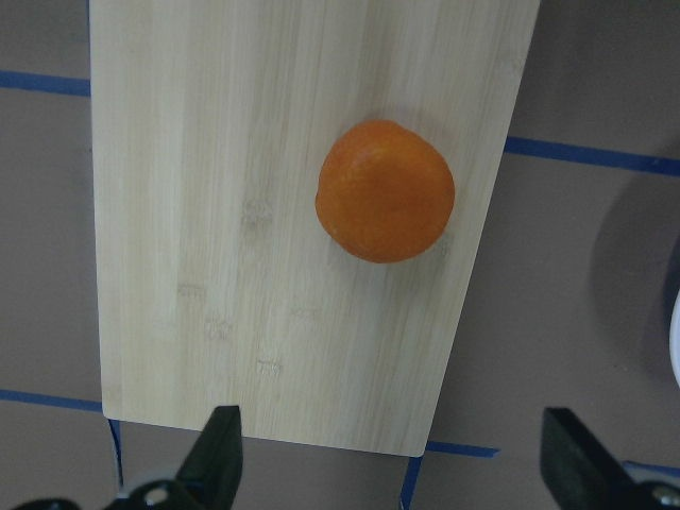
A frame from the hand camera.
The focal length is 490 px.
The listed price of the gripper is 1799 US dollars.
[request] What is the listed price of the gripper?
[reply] The listed price of the gripper is 1799 US dollars.
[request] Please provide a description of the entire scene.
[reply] An orange-coloured fruit rests on a light wooden board, viewed from above. The board lies on a grey-brown surface marked with strips of blue tape. Two dark gripper fingers appear at the bottom of the view, and part of a white object is visible at the right edge.
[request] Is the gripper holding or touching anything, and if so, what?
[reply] The gripper is not holding anything, as its fingers are apart with no object between them.
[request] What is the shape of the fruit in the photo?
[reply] The fruit is roughly round.
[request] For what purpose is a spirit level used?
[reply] A spirit level is used to check whether a surface is perfectly horizontal or vertical.
[request] Tell me the distance between the camera and the orange at pixel (385, 192). Roughly is fine.
[reply] 24 cm.
